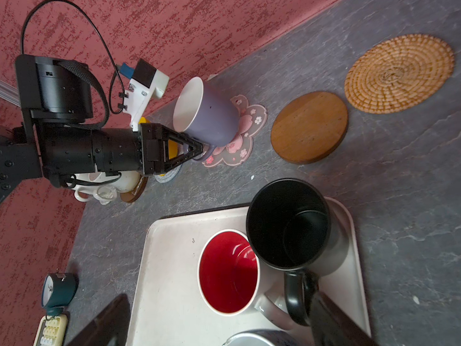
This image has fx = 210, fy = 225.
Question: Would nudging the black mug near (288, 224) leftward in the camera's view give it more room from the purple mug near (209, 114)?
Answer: no

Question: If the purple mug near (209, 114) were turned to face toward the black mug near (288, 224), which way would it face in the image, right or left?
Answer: right

